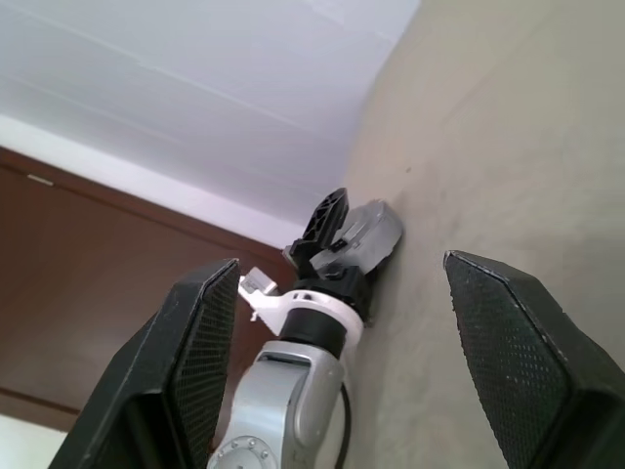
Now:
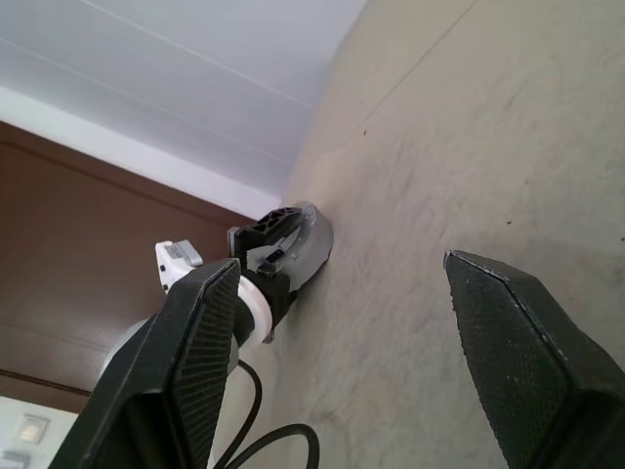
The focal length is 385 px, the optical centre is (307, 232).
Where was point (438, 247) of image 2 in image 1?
hidden
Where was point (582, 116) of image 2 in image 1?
out of view
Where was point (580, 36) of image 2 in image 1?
out of view
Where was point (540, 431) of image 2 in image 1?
on the gripper
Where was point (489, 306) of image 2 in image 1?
on the gripper
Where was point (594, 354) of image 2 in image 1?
on the gripper
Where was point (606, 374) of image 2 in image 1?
on the gripper
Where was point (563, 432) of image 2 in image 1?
on the gripper
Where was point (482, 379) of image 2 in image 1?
on the gripper
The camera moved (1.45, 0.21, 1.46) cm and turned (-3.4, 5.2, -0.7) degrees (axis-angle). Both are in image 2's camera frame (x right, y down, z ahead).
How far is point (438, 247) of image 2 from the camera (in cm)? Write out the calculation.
In image 1: hidden, so can't triangulate
Depth: about 15.6 cm
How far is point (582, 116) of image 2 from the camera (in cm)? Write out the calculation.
In image 1: out of view, so can't triangulate
Depth: about 11.4 cm
